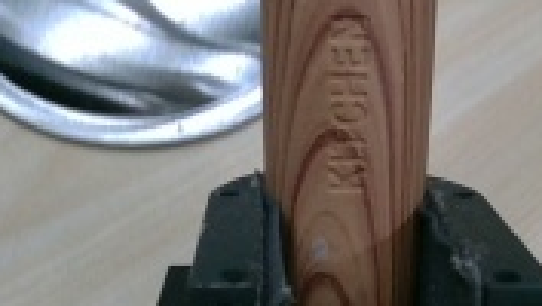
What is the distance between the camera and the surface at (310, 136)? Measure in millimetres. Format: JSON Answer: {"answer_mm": 93}
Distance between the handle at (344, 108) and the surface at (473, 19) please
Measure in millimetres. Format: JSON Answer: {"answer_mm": 202}
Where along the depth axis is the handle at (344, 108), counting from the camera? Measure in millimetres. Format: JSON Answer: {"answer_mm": 92}
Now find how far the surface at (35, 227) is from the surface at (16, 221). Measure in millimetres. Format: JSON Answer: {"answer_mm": 6}
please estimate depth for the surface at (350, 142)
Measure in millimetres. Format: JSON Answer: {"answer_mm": 92}
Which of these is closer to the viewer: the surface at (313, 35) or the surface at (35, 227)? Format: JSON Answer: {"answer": "surface at (313, 35)"}
